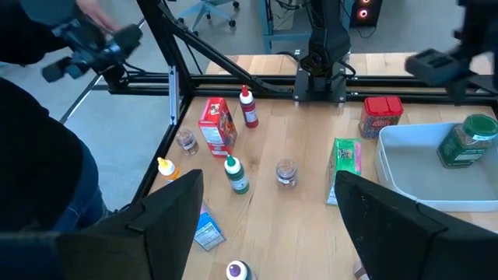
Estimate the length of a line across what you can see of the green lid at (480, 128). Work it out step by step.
Actual size ≈ 4.4 cm
Opposite edges: (480, 114), (480, 140)
Size in the image = 140 - 114 = 26 px
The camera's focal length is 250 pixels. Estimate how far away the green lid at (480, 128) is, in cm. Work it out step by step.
Depth = focal length × actual size / size in the image = 250 × 4.4 / 26 = 42.3 cm
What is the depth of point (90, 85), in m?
2.395
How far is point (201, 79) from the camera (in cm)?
74.4
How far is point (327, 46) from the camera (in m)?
0.505
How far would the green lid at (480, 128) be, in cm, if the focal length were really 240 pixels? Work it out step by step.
Depth = focal length × actual size / size in the image = 240 × 4.4 / 26 = 40.6 cm
